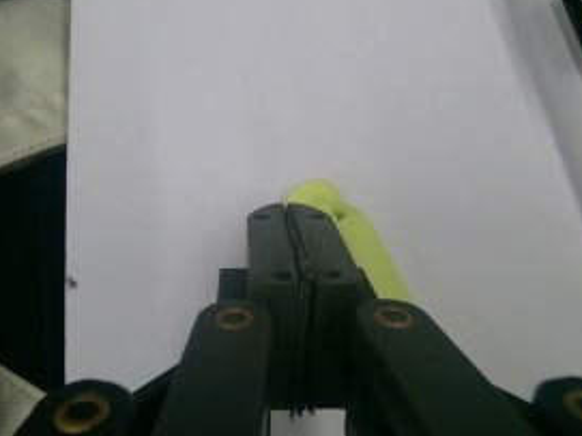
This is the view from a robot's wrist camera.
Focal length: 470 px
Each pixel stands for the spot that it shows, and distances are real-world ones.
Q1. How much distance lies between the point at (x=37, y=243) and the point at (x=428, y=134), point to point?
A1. About 13.0 centimetres

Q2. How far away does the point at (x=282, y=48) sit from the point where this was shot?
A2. About 13.2 centimetres

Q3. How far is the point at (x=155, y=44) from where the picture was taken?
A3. About 13.3 centimetres

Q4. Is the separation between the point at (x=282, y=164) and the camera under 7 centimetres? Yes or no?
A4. No

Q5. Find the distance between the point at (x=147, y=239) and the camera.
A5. About 11.6 centimetres

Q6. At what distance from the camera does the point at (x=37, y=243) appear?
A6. About 15.4 centimetres

